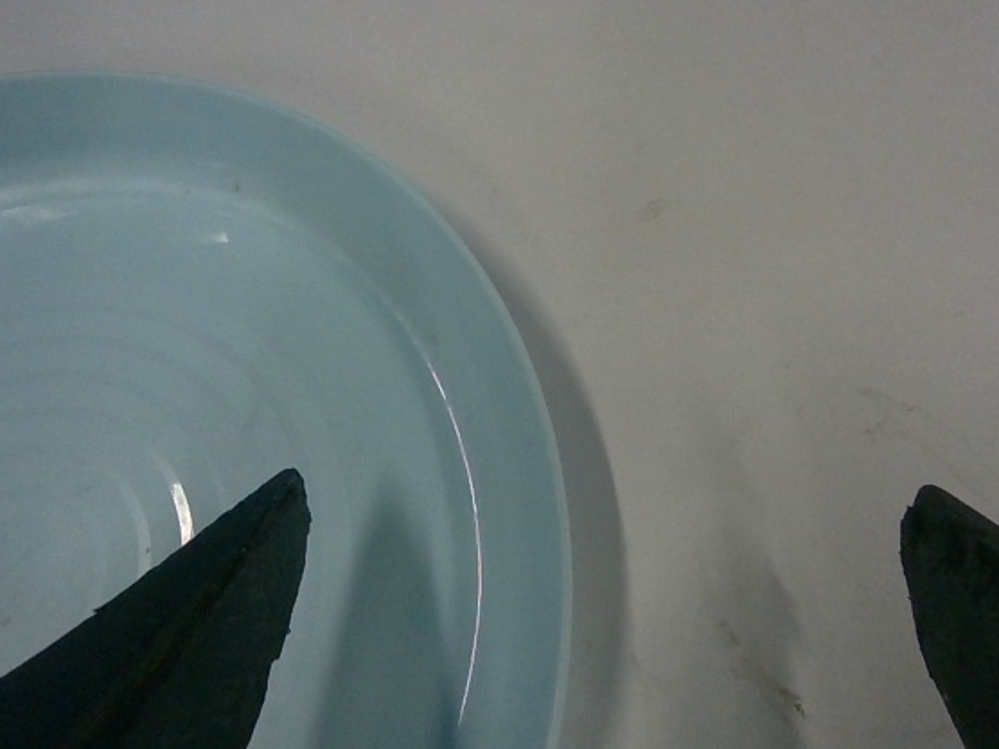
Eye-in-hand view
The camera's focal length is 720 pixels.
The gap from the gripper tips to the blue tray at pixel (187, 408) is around 7.6 cm.
